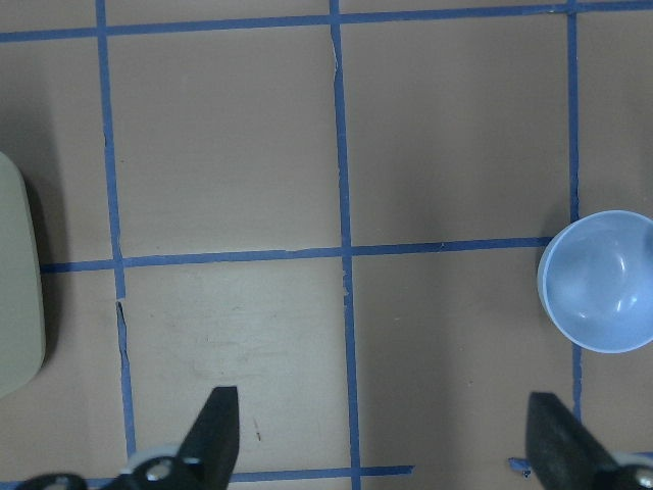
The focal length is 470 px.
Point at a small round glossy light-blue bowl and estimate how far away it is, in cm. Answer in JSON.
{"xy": [595, 273], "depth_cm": 49.1}
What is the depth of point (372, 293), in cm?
50.0
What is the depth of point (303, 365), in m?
0.505
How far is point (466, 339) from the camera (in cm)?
50.3
